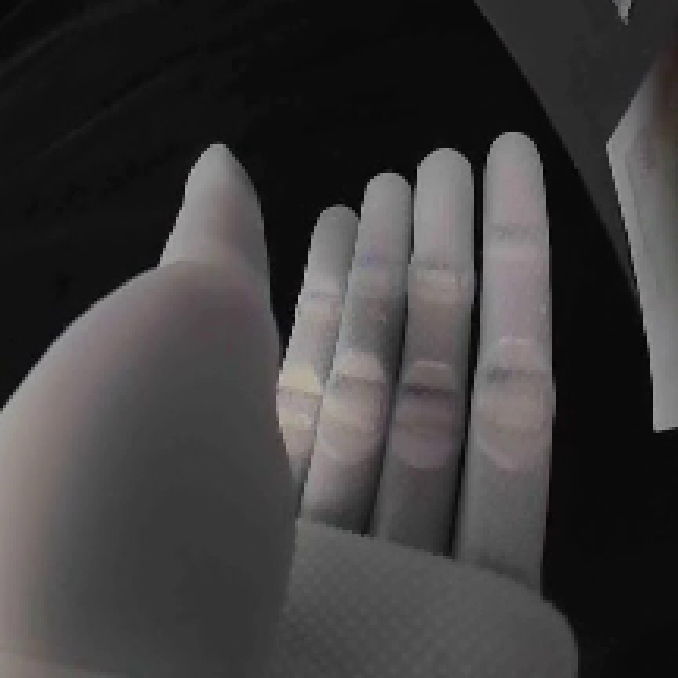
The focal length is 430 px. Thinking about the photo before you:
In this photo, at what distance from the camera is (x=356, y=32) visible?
0.718 meters

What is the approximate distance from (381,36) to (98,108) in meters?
0.607

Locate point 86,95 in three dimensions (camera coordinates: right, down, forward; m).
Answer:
(-0.556, -0.456, 0.789)

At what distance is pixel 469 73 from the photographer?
0.664m

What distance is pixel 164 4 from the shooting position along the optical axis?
830mm

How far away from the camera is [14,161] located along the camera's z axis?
2.552 ft

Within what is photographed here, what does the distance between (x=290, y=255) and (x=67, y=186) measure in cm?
51.2

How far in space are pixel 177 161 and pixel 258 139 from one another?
15.6 cm

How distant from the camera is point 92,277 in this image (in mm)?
658

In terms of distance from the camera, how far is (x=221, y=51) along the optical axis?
2.481ft

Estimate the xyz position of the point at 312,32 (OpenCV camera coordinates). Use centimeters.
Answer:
(-2.8, -46.1, 73.3)

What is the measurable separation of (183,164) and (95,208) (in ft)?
0.635

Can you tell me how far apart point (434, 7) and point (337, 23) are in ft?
0.608

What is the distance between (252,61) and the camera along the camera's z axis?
0.735 m

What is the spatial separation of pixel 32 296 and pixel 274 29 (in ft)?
2.111

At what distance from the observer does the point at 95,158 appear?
733 millimetres

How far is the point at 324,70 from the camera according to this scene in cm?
70.4

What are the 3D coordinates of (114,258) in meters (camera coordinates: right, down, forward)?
(-0.386, -0.113, 0.663)
